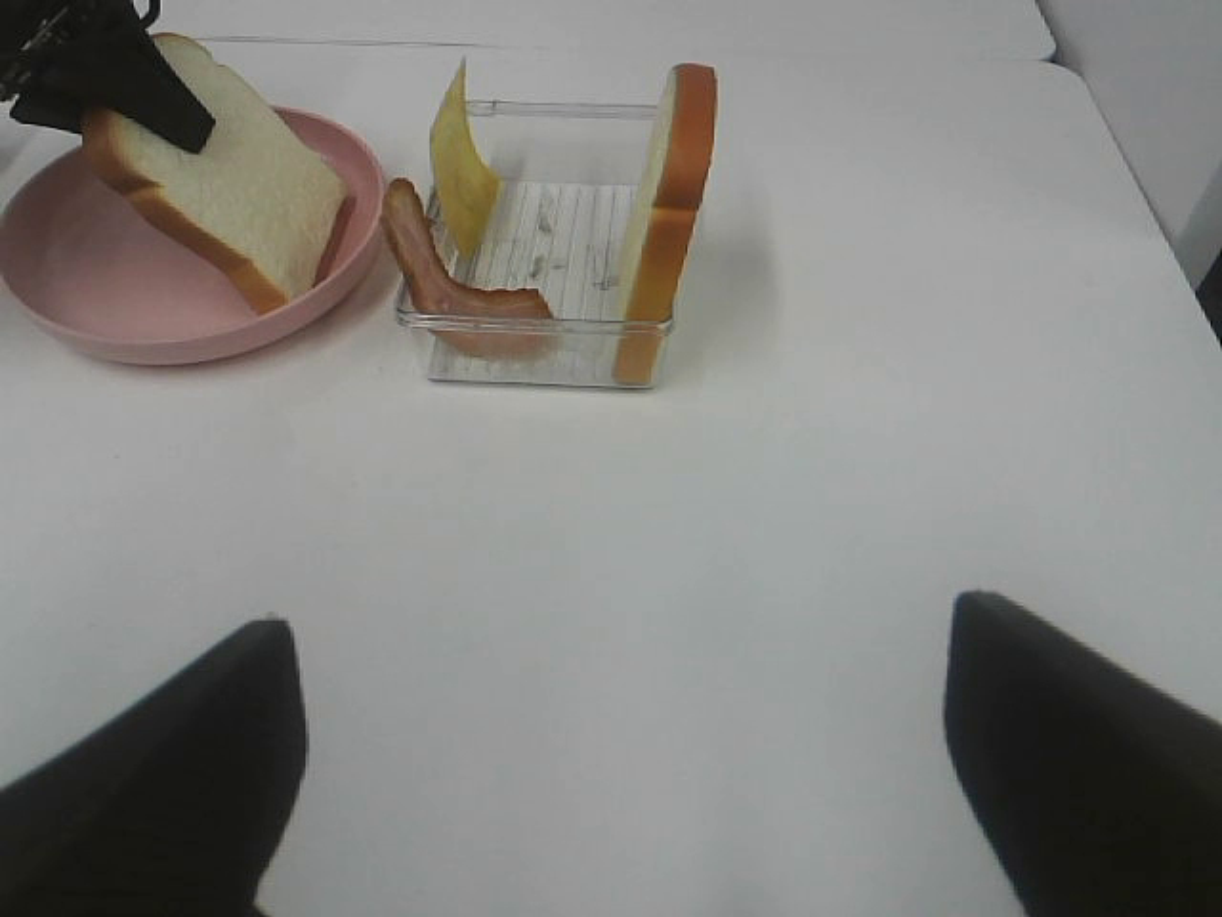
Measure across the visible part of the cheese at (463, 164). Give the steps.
Real size ≈ 8.5 cm
Edges: (447, 89), (480, 244)
Size in pixels = √((480 - 447)² + (244 - 89)²) = 158 px
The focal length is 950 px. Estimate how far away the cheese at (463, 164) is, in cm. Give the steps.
Depth = focal length × real size / size in pixels = 950 × 8.5 / 158 = 51.1 cm
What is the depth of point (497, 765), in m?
0.353
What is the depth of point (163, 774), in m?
0.086
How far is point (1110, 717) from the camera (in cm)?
8.7
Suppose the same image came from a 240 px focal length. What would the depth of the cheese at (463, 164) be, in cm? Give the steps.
Depth = focal length × real size / size in pixels = 240 × 8.5 / 158 = 12.9 cm
